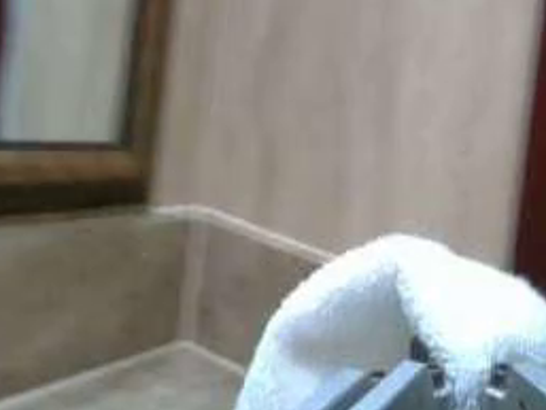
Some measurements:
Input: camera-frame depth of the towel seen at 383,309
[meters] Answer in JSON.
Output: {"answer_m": 0.194}
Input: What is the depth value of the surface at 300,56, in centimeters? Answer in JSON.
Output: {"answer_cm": 78.9}
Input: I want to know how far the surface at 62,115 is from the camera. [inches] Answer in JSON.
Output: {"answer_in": 38.2}
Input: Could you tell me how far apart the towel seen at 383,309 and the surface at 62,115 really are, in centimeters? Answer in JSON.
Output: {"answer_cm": 83.8}
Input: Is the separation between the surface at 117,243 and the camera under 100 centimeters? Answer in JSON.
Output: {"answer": true}
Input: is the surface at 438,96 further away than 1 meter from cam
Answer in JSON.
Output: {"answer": false}
